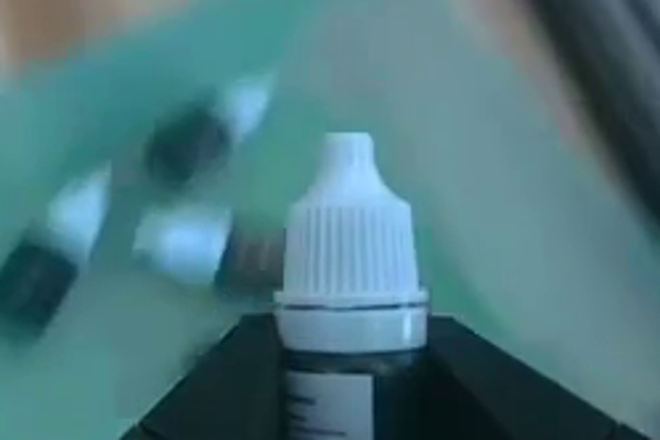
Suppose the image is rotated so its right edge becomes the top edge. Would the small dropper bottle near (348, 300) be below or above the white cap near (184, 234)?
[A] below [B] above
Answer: [B]
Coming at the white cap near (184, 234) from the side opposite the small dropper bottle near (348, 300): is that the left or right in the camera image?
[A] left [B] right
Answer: [A]
